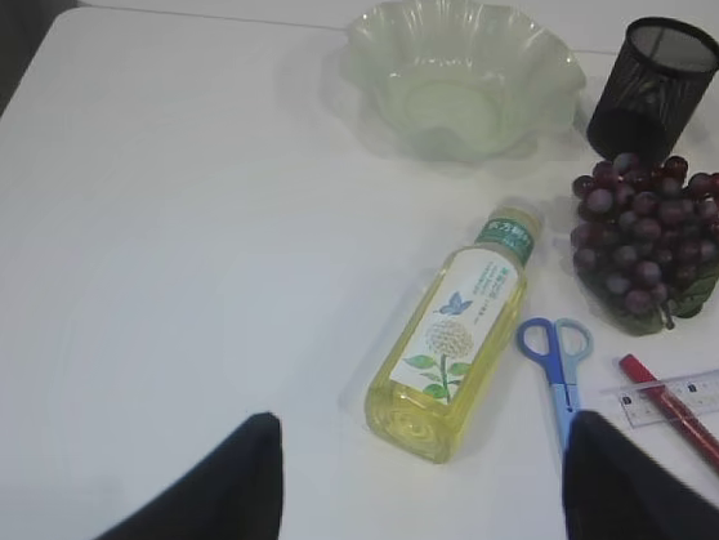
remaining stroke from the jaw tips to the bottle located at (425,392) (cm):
20.8
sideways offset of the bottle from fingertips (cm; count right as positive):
0.4
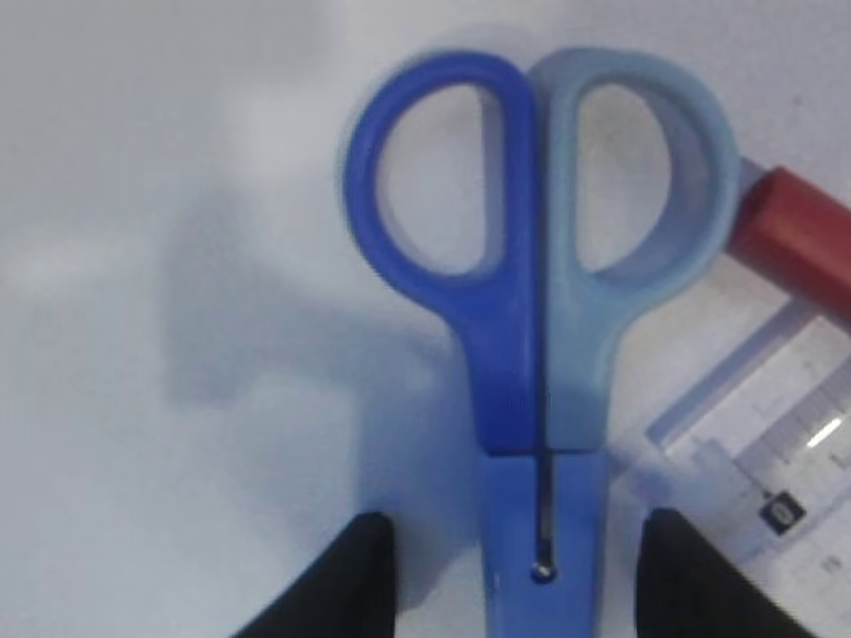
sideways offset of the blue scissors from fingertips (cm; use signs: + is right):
0.3
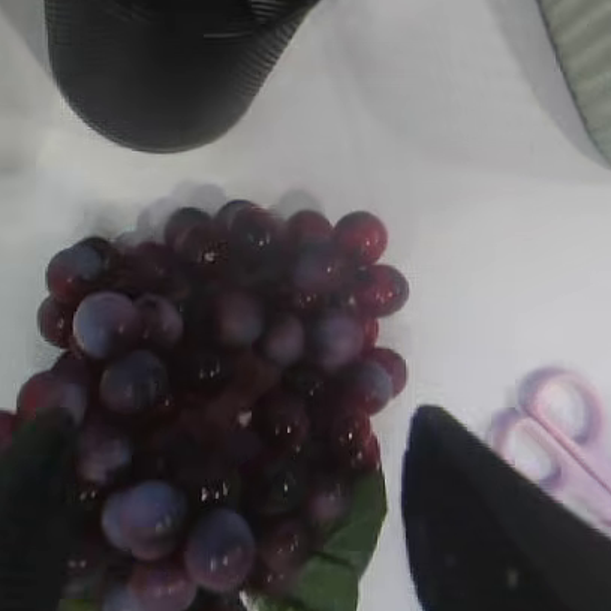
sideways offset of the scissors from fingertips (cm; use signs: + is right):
13.3
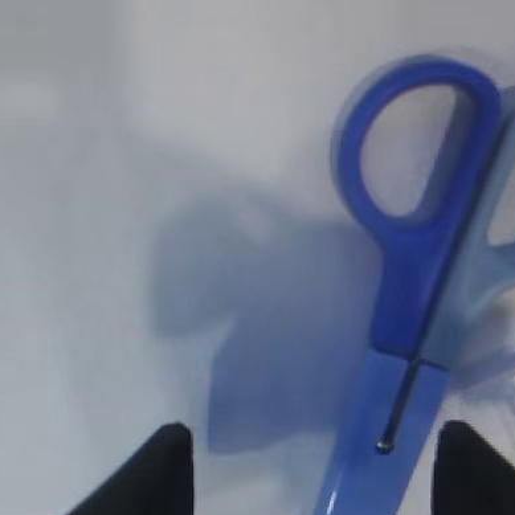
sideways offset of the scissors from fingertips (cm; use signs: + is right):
2.4
